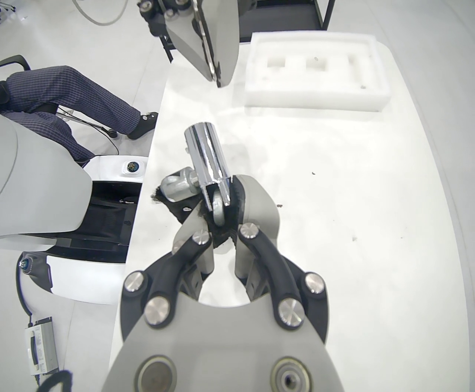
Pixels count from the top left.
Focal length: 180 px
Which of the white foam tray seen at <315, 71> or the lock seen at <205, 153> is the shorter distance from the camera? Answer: lock
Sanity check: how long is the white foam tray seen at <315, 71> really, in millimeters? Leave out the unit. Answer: 302
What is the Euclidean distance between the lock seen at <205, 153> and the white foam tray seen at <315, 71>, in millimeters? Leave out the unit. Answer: 424
